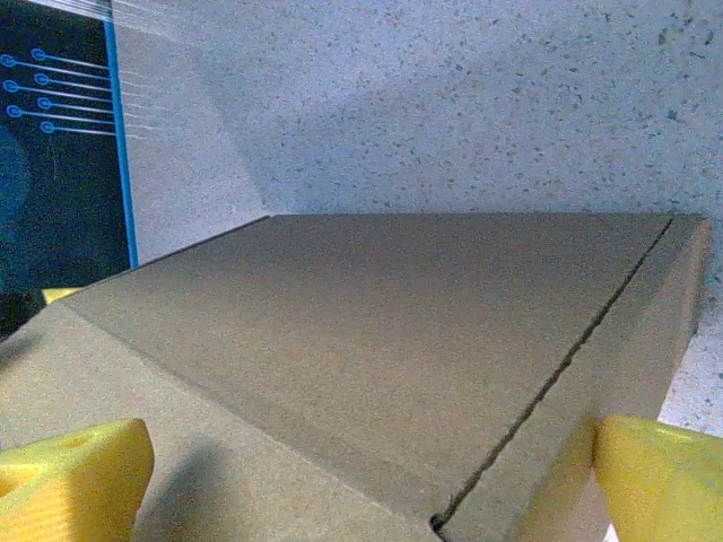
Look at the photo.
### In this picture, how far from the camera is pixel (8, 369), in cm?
19 cm.

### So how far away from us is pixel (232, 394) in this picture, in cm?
11 cm.

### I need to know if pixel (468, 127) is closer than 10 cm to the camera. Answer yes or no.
No.

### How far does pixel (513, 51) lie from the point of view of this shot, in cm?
22 cm.

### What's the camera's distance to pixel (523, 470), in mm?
73 mm.

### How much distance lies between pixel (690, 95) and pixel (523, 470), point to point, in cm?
18 cm.

